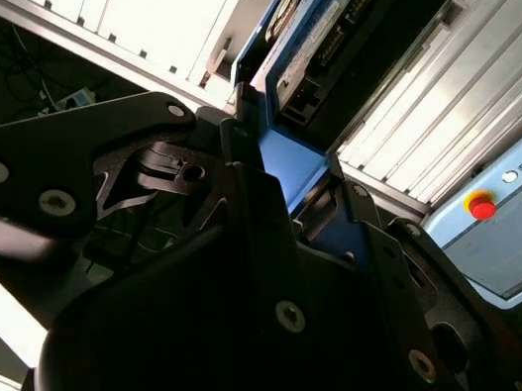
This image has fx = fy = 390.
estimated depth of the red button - 19.1 inches
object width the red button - 1.1 inches
